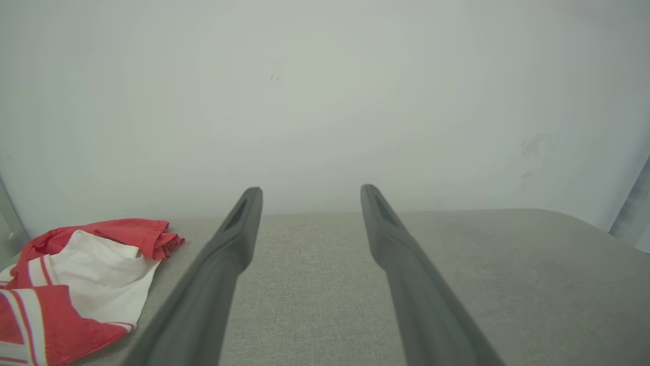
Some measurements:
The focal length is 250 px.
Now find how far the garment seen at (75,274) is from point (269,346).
9.3in.
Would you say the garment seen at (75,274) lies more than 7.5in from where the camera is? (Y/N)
Y.
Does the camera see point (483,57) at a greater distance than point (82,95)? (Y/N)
Y.
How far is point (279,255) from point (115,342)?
7.8in.
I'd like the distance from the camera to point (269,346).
9.3in.
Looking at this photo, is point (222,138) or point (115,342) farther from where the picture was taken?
Point (222,138).
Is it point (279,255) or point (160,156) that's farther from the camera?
Point (160,156).
